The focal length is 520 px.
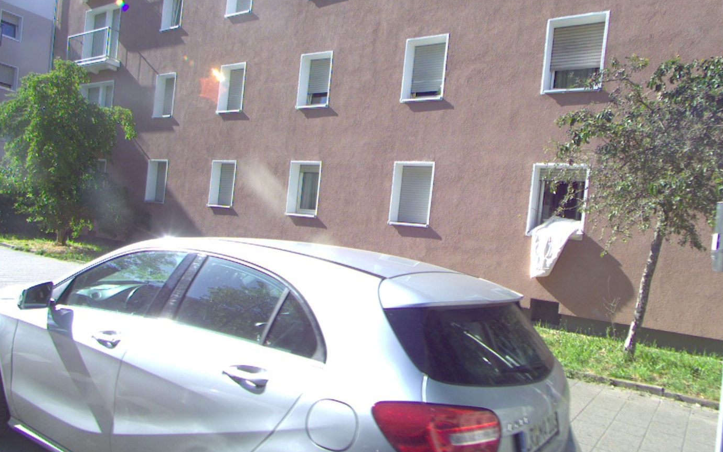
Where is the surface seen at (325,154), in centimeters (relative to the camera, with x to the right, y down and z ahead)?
(-92, -176, 1346)

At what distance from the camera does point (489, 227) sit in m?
10.7

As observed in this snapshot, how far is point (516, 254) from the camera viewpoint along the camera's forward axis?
10323 millimetres

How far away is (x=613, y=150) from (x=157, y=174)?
15.6 meters

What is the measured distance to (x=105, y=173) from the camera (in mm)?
17354

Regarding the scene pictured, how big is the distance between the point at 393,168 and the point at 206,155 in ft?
22.4

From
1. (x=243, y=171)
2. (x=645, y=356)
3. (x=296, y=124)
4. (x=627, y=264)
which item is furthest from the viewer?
(x=243, y=171)

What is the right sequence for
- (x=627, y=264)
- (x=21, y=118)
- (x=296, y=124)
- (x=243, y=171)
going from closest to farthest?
(x=627, y=264)
(x=296, y=124)
(x=243, y=171)
(x=21, y=118)

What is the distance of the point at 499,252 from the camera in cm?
1053

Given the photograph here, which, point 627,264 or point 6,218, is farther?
point 6,218

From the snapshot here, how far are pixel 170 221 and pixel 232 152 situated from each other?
3404 millimetres

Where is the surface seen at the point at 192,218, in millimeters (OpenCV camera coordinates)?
(-5240, -204, 16390)

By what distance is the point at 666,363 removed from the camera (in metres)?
7.21

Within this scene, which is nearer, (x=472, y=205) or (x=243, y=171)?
(x=472, y=205)

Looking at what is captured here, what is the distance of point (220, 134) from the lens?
52.2 ft

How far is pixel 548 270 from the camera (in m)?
9.77

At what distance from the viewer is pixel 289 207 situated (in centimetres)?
1416

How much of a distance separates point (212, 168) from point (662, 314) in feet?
41.3

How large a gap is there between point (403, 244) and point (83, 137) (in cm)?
1008

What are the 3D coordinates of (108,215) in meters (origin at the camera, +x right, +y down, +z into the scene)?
(-8.25, -0.31, 17.33)

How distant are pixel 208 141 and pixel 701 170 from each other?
13504 mm

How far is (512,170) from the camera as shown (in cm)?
1050

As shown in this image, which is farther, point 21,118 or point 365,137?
point 21,118
